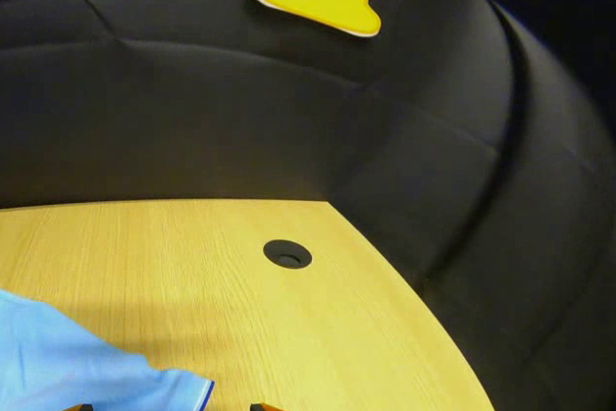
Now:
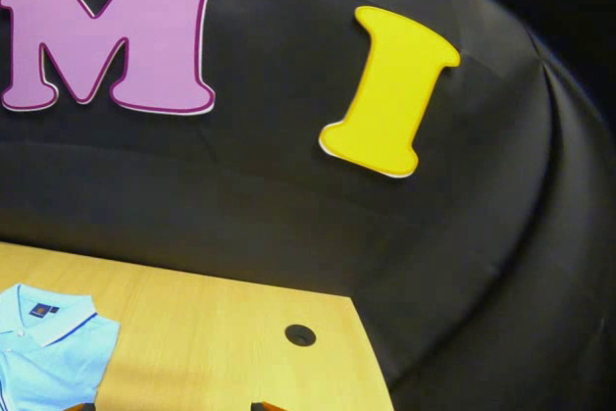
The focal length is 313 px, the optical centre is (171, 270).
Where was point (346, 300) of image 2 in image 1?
[325, 205]
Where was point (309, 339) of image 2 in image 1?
[301, 257]
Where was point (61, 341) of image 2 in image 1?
out of view
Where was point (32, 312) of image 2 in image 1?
out of view
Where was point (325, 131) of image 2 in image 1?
out of view
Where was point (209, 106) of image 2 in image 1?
out of view
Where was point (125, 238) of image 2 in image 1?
[4, 172]
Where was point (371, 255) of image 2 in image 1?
[346, 143]
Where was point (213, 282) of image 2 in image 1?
[139, 208]
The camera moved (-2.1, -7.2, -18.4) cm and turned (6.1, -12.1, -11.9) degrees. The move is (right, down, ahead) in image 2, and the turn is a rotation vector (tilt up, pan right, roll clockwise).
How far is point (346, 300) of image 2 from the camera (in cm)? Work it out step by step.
Match in image 1: (325, 205)
Lens distortion: too large to triangulate
Depth by eye ~ 56.2 cm
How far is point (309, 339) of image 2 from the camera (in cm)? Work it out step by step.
Match in image 1: (301, 257)
Lens distortion: too large to triangulate
Depth by eye ~ 45.6 cm
